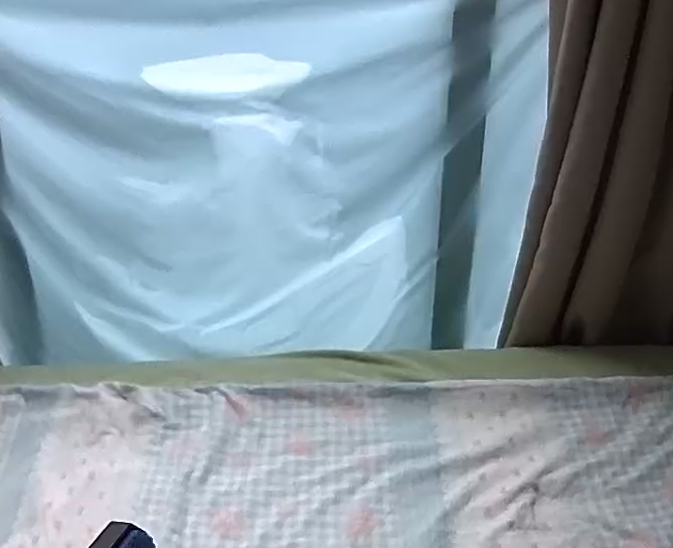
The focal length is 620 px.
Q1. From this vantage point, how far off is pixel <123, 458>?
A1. Around 879 mm.

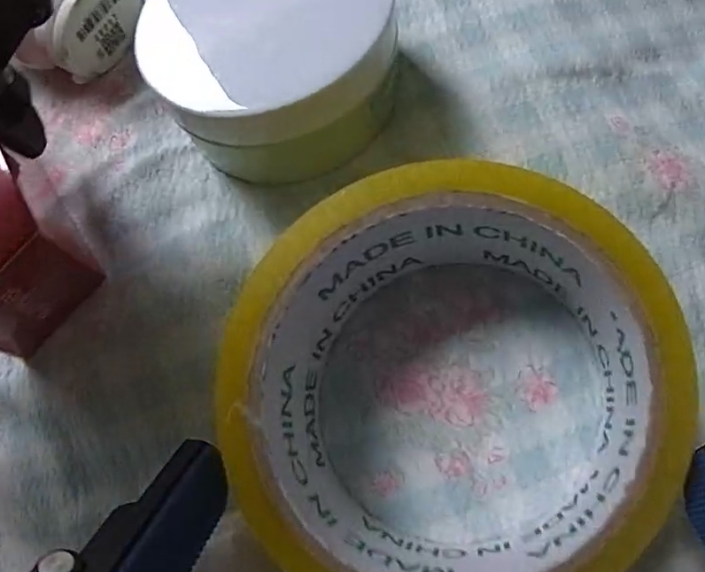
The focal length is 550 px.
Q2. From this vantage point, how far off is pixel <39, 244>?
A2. Around 117 mm.

